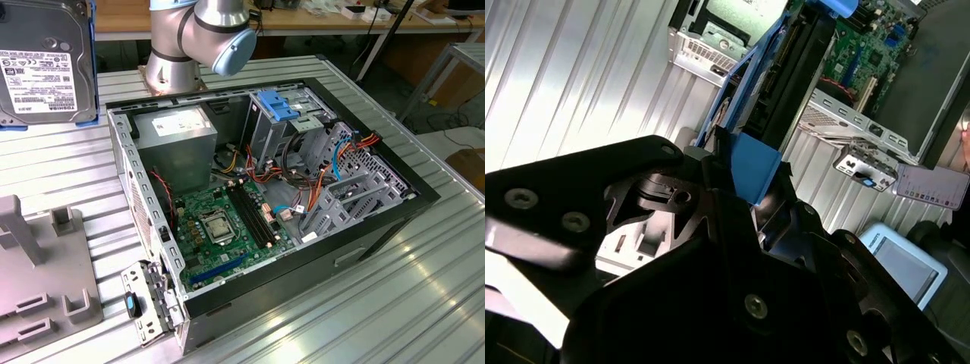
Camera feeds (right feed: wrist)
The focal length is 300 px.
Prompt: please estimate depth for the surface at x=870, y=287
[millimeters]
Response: 102 millimeters

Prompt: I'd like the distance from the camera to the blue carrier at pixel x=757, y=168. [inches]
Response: 5.1 inches

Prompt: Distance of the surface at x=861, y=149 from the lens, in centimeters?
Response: 41.1 centimeters

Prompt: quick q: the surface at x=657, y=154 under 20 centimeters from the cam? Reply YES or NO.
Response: YES

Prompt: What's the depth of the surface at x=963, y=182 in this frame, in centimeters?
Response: 59.5 centimeters

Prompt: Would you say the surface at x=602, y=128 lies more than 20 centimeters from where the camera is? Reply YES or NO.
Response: YES

